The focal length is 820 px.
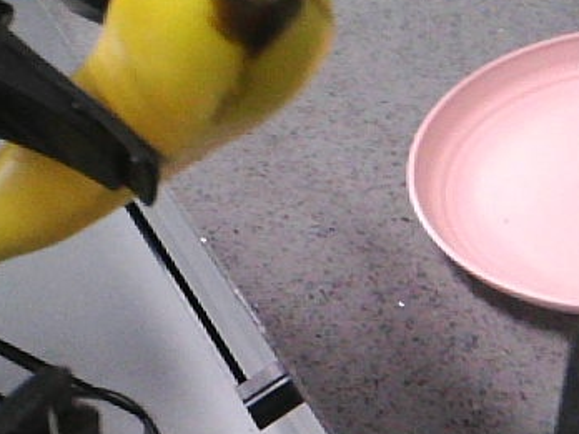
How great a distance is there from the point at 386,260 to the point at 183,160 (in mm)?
248

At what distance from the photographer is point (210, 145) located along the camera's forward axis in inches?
7.08

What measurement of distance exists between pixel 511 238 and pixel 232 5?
11.27 inches

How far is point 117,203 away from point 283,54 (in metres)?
0.075

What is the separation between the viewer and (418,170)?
431mm

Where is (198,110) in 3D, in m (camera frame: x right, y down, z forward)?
(-0.018, -0.022, 0.166)

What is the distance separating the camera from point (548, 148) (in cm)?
44.3

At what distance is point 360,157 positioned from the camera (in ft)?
1.600

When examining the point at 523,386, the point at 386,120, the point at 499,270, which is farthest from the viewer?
the point at 386,120

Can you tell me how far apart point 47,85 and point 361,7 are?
0.457 metres

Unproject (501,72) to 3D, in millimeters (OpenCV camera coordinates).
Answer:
(122, -83, 466)

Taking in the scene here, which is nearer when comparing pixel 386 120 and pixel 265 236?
pixel 265 236

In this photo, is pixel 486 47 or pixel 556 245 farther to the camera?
pixel 486 47

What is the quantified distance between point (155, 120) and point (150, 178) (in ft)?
0.055

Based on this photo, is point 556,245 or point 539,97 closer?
point 556,245

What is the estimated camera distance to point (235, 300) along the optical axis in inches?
17.04

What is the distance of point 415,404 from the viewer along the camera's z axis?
1.170 ft

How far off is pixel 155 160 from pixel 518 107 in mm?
328

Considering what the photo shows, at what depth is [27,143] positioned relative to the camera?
206 millimetres

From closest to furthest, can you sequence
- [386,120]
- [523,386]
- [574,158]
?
[523,386], [574,158], [386,120]

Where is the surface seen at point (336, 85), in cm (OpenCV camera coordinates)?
(3.2, -8.8, 54.8)

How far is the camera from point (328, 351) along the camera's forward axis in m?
0.390

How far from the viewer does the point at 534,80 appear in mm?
467
